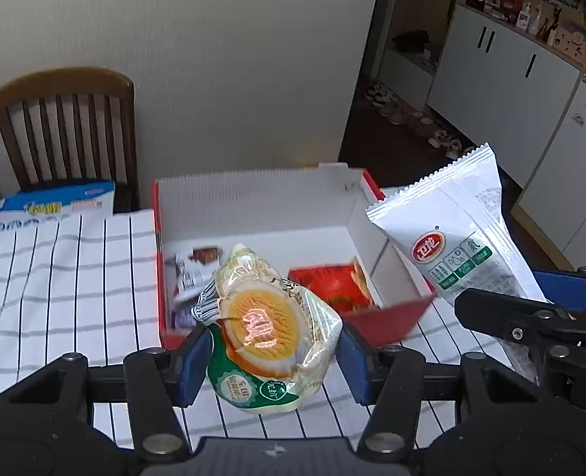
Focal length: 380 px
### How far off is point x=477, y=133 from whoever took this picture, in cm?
215.2cm

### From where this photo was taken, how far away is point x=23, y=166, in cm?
95.1cm

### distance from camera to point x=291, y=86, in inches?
47.2in

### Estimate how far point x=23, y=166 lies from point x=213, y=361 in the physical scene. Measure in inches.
46.5in

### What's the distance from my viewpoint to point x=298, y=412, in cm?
36.7cm

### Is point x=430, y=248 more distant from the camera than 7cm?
Yes

